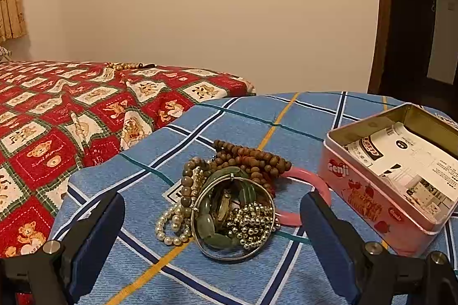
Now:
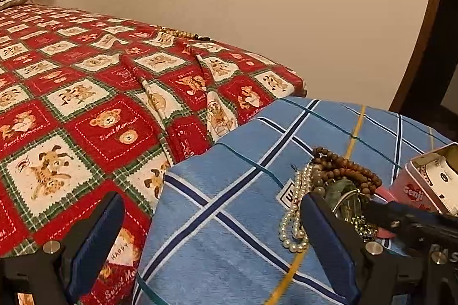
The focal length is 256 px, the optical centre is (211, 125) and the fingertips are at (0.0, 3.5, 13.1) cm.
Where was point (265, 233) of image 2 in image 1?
[138, 227]
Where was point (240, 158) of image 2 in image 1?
[133, 163]
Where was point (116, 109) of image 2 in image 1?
[49, 140]
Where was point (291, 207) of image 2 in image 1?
[178, 203]
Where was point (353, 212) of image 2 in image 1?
[247, 199]
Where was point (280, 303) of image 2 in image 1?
[138, 291]
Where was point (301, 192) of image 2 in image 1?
[189, 187]
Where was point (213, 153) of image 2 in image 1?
[109, 163]
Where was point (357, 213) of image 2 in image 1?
[251, 200]
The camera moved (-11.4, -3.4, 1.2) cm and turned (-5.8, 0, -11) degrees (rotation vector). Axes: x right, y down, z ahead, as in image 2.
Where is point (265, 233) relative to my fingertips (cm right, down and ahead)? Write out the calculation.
In image 1: (138, 227)
Lens distortion: too large to triangulate
Estimated depth ≈ 18.5 cm
Right of the camera ≈ 4.2 cm
Down from the camera ≈ 8.4 cm
From the fingertips = (right, down, depth) - fingertips = (4.2, 8.4, 18.5) - (0.0, 3.5, 13.1) = (4.2, 4.9, 5.4) cm
Is that point where the fingertips would close? no
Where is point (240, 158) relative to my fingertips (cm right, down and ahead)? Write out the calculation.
In image 1: (133, 163)
Lens distortion: small
Corrected for the turn = (133, 163) rotated by (5.8, 0, 11) degrees = (130, 122)
Shift in x = 130 - 240 = -110 px
Pixels from centre = 130 - 211 = -81 px
Depth = (focal length * move right - pixels from centre * move ahead) / shift = (256 * (-11.4) - (-81) * 1.2) / (-110) = (-2918.4 - (-97.2)) / (-110) = -2821.2 / (-110) = 25.6 cm
Right of the camera = (x - centre x) * depth / focal length = (240 - 211) * 25.6 / 256 = 2.9 cm
Down from the camera = (y - centre y) * depth / focal length = (158 - 125) * 25.6 / 256 = 3.3 cm
From the fingertips = (right, down, depth) - fingertips = (2.9, 3.3, 25.6) - (0.0, 3.5, 13.1) = (2.9, -0.2, 12.5) cm
Is that point where the fingertips would close? no
